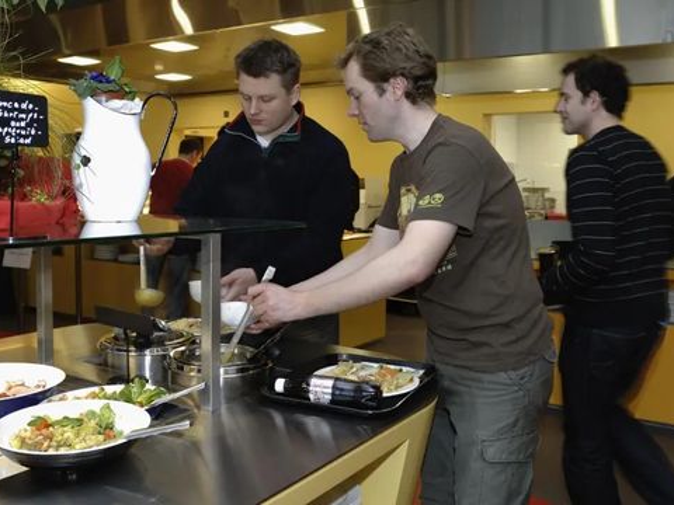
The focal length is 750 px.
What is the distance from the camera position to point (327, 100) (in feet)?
27.4

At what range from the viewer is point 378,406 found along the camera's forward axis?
1.34 metres

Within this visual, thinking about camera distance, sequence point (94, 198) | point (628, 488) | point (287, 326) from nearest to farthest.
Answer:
point (94, 198) → point (287, 326) → point (628, 488)

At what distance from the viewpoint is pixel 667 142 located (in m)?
6.07

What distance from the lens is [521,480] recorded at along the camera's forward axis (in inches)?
64.8

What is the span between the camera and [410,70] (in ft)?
5.19

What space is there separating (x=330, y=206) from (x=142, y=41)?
3.25 m

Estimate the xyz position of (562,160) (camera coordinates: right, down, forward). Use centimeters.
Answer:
(221, -90, 741)

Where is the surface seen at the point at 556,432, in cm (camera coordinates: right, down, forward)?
(104, 86, 358)

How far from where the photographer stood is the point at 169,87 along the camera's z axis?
28.8 feet

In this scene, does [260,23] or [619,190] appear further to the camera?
[260,23]

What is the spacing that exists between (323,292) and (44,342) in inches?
25.0

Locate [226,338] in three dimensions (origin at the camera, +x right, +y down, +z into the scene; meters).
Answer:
(-0.25, 0.20, 1.71)

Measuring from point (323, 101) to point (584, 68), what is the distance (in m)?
6.00

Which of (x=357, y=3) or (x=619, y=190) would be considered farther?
(x=357, y=3)

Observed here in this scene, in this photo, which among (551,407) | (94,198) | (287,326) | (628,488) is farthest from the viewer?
(551,407)

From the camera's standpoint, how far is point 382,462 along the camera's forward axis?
1.44 metres

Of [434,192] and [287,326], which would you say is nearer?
[434,192]

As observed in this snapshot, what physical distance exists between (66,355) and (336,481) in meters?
0.81

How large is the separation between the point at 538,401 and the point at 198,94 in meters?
8.28

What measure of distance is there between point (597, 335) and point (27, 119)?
183 cm

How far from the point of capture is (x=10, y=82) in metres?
1.45

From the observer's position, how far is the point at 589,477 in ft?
7.78
